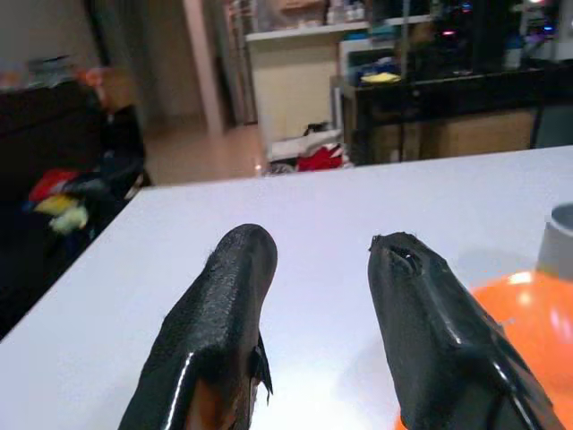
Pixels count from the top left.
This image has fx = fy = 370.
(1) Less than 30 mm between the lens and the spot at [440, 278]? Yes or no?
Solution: no
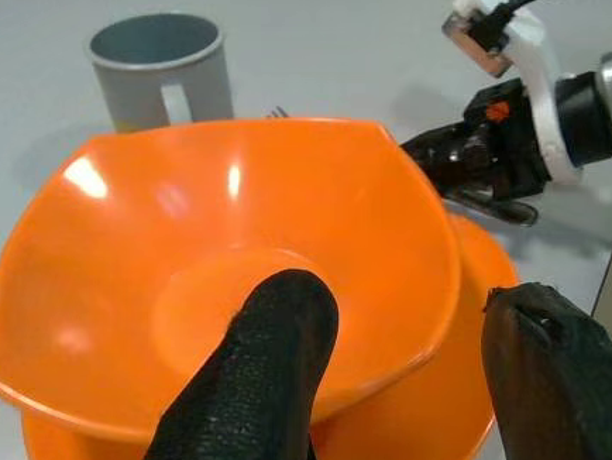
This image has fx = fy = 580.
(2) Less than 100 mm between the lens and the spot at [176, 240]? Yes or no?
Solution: no
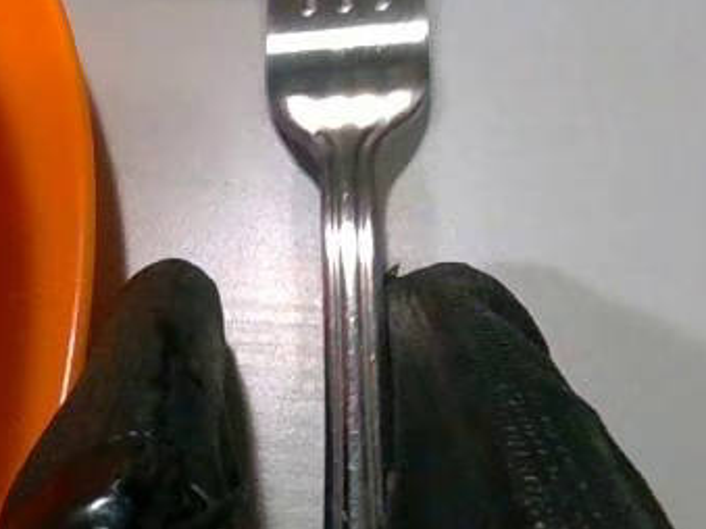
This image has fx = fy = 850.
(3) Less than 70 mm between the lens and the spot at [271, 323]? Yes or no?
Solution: no
